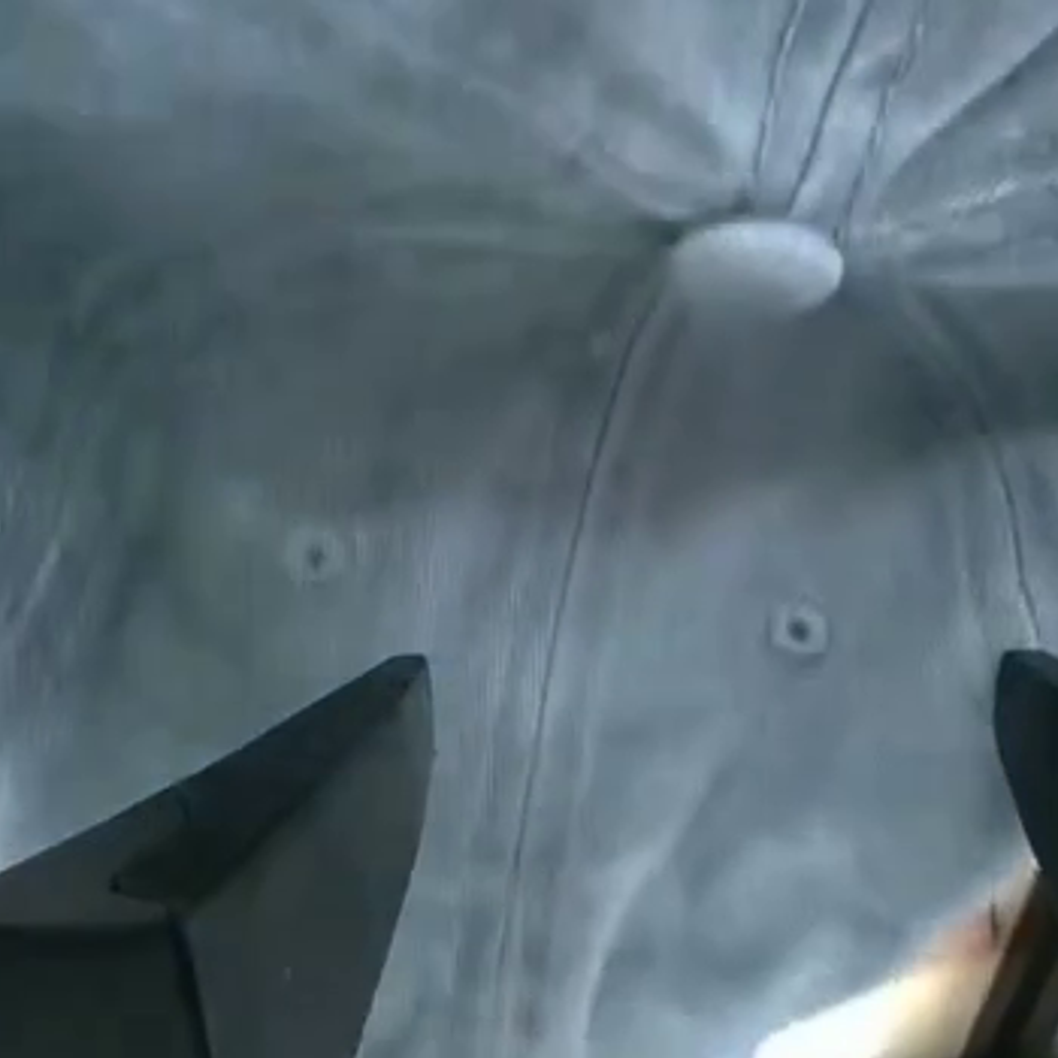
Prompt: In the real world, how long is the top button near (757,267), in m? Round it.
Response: 0.02 meters

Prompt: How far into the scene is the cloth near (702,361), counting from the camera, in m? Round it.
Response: 0.12 meters

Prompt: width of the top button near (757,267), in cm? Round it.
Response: 1 centimeter

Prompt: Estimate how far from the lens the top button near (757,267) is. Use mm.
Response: 111 millimeters

